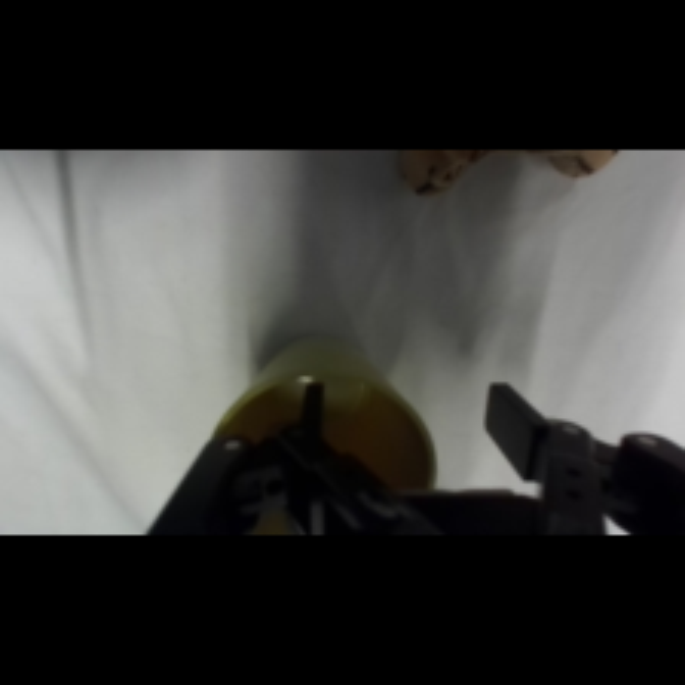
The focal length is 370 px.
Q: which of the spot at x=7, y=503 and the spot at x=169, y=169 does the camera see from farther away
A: My answer is the spot at x=7, y=503.
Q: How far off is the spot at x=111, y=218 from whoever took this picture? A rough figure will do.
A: The spot at x=111, y=218 sits about 18 centimetres away.
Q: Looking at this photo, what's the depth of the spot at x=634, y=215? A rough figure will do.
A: Estimated at 19 centimetres.
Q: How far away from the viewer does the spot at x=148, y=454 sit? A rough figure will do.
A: I'd say 21 centimetres.
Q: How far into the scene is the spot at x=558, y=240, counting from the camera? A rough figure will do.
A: I'd say 19 centimetres.
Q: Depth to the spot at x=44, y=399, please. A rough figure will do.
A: Roughly 20 centimetres.
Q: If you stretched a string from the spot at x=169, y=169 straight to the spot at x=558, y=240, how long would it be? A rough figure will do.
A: Best guess: 19 centimetres.
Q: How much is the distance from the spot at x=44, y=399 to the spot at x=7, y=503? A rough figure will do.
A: Around 7 centimetres, point to point.
